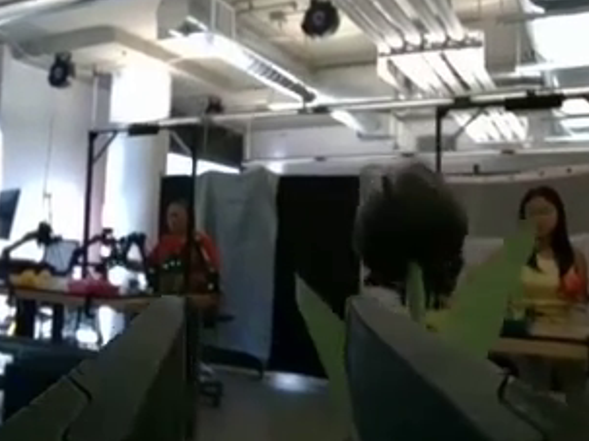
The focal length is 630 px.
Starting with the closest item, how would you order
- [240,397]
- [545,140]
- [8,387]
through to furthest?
[8,387]
[545,140]
[240,397]

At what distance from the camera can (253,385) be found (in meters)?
4.850

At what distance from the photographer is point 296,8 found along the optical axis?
4.188m

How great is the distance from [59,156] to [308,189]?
6.825ft

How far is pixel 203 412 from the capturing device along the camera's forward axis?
161.48 inches

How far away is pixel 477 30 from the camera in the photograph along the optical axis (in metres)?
4.281

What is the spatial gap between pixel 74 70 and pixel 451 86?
2.865 meters

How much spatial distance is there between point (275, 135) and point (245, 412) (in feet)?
7.655

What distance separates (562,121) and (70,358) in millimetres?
2908

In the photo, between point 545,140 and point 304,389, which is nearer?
point 545,140

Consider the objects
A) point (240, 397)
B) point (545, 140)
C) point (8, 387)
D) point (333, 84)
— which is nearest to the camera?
point (8, 387)

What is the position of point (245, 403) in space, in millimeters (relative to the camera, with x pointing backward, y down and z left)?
(-4422, 1279, 349)

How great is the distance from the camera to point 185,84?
5085 mm

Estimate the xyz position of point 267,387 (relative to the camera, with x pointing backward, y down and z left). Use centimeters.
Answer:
(-481.0, 126.7, 21.7)

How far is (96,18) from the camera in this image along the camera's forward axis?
4369mm

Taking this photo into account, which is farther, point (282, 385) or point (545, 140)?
point (282, 385)

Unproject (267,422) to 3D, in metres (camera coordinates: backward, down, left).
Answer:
(-4.010, 1.279, 0.181)

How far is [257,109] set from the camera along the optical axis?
514.0 cm

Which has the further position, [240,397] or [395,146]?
[395,146]

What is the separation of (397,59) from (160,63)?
1.849m

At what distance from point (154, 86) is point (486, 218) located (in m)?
2.841

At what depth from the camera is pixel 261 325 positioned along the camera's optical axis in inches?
206.80

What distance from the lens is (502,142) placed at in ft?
12.159
